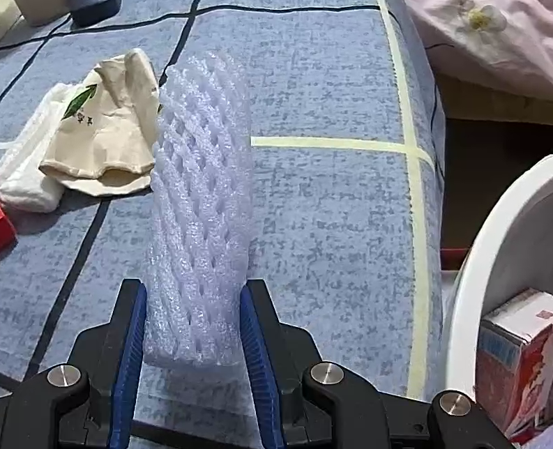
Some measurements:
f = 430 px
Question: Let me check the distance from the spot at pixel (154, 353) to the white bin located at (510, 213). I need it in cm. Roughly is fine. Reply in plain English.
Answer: About 16 cm, straight-line.

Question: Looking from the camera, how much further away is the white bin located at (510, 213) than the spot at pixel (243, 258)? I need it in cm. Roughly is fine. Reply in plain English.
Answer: Just about 5 cm.

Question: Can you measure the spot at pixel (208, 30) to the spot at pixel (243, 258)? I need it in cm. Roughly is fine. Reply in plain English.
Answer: The distance is about 25 cm.

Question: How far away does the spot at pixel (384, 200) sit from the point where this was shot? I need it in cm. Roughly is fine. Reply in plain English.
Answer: The camera is 20 cm from the spot at pixel (384, 200).

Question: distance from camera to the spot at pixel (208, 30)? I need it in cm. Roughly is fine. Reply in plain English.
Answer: The camera is 31 cm from the spot at pixel (208, 30).

